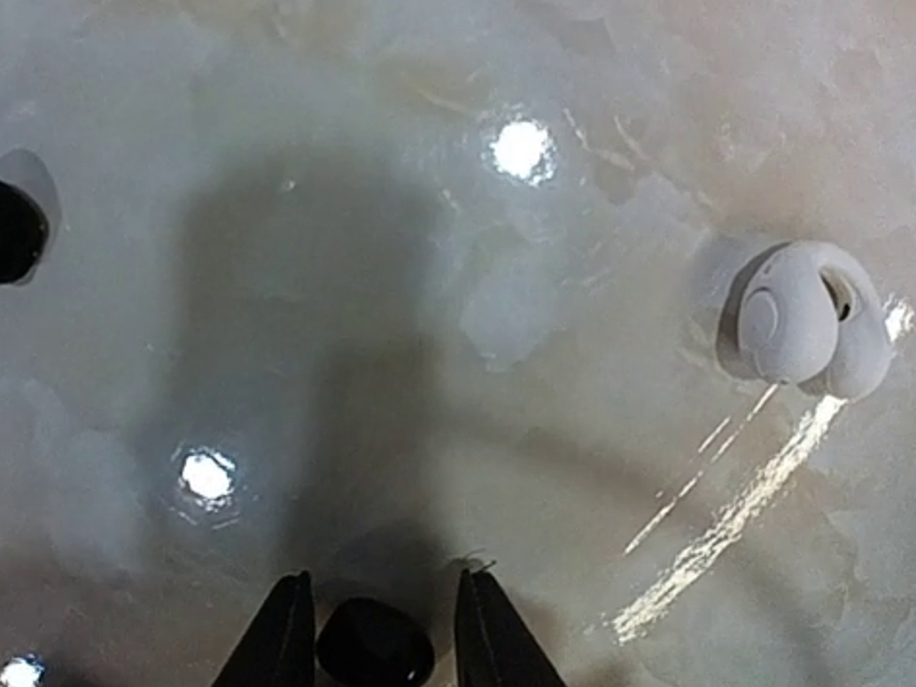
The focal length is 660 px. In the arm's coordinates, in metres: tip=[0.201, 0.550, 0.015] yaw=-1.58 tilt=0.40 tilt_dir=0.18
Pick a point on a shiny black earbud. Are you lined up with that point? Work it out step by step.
Shiny black earbud: pixel (375, 653)
Where the gripper would land: (383, 604)
Offset right in the image ≈ -0.001 m
Offset up in the image ≈ -0.006 m
Image right, in the arm's axes = (cos(yaw), sin(yaw)) = (cos(-1.58), sin(-1.58)) = (-0.009, -1.000)
Image up, in the arm's axes = (-sin(yaw), cos(yaw)) = (1.000, -0.009)
Move = offset right × image right + offset up × image up = -0.001 × (-0.009, -1.000) + (-0.006) × (1.000, -0.009) = (-0.006, 0.001) m
Goal = tip + move = (0.201, 0.550) + (-0.006, 0.001) = (0.195, 0.551) m
Distance to move = √((-0.006)² + 0.001²) = 0.006 m
Lined up (within 0.02 m)? 0.006 < 0.02, so yes
